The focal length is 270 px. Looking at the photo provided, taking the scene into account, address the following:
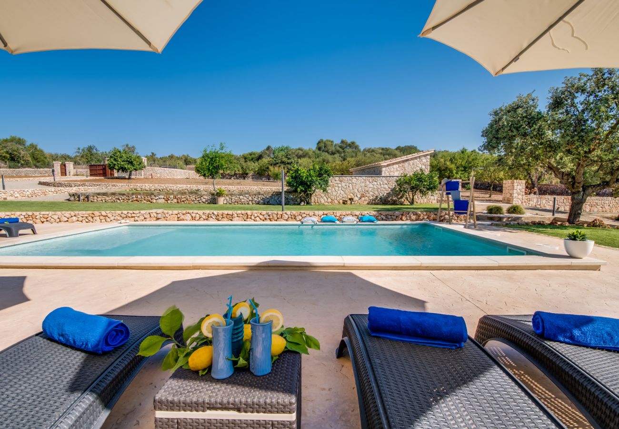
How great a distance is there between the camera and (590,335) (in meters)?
1.55

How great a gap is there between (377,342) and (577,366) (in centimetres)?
98

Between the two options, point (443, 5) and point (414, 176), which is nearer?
point (443, 5)

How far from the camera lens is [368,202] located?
17.0 metres

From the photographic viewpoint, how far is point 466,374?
1.29 m

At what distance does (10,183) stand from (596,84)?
34676mm

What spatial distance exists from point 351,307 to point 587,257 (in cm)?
467

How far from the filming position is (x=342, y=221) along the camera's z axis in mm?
10297

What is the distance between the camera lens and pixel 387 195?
671 inches

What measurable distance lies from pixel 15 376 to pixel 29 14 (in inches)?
99.8

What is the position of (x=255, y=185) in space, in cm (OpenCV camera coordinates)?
(-497, -272, 2492)

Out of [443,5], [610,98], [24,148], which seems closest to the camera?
[443,5]

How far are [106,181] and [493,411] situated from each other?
31.0 metres

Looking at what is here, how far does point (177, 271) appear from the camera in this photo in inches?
157

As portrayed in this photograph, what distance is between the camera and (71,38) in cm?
228

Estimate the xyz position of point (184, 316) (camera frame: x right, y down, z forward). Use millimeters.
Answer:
(-1188, 975, 2562)

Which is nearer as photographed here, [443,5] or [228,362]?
[228,362]

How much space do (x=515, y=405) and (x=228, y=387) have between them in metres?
1.21

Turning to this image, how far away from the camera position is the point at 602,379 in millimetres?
1271

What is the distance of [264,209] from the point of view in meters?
12.2

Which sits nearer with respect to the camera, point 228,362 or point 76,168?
point 228,362

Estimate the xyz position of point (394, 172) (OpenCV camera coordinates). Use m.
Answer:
(5.87, -2.88, 18.55)

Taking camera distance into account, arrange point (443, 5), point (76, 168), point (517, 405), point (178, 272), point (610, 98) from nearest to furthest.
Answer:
point (517, 405), point (443, 5), point (178, 272), point (610, 98), point (76, 168)
